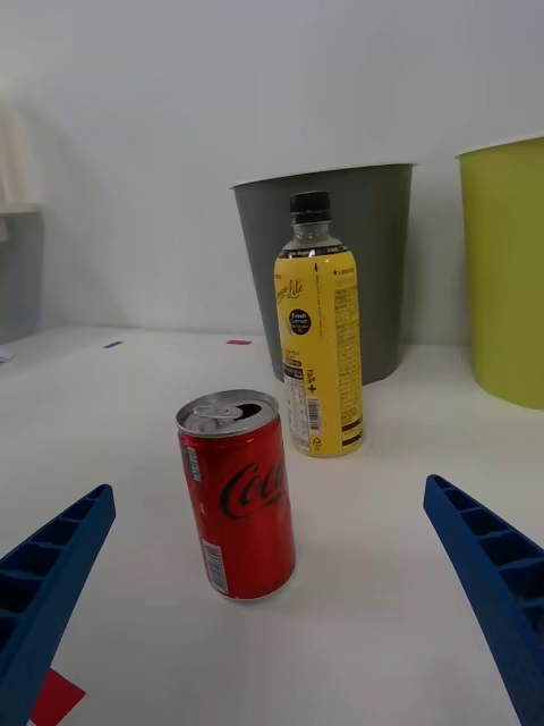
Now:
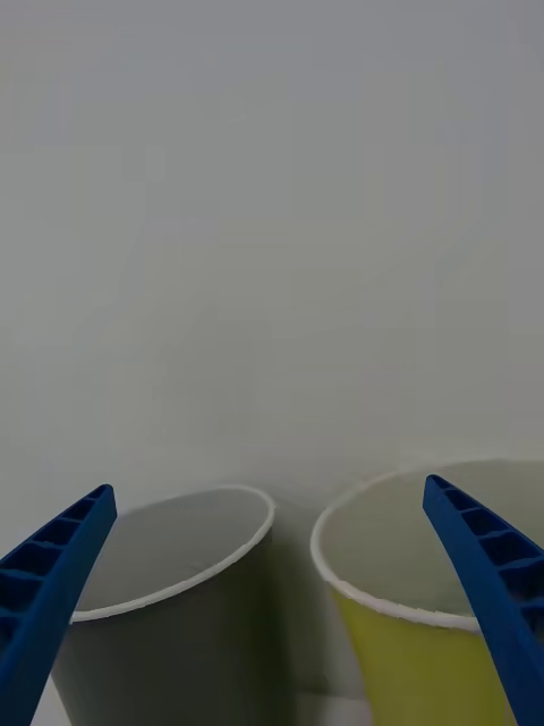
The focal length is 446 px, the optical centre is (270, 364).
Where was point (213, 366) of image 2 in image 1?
[369, 65]
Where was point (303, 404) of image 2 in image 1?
[442, 97]
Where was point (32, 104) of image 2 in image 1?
out of view
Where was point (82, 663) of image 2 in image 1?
[287, 212]
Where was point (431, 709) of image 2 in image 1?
[524, 216]
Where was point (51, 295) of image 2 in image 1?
[229, 0]
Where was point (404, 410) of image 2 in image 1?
[529, 97]
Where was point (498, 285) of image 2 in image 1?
out of view
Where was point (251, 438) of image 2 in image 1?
[389, 131]
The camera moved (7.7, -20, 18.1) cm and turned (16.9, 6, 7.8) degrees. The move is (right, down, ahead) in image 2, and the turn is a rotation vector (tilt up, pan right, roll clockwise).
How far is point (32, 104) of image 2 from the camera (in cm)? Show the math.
Match in image 1: out of view, so can't triangulate
Depth ≈ 47.5 cm
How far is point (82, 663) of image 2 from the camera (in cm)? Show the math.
Match in image 1: (287, 212)
Lens distortion: small
Corrected for the turn = (287, 212) rotated by (-16.9, -6, -7.8) degrees = (229, 351)
Shift in y = 351 − 663 = -312 px
Pixels from centre = 351 − 364 = -13 px
Depth = (focal length × move down − pixels from centre × move ahead) / shift = (446 × (-20) − (-13) × 18.1) / (-312) = (-8920 − (-235.3)) / (-312) = -8684.7 / (-312) = 27.8 cm
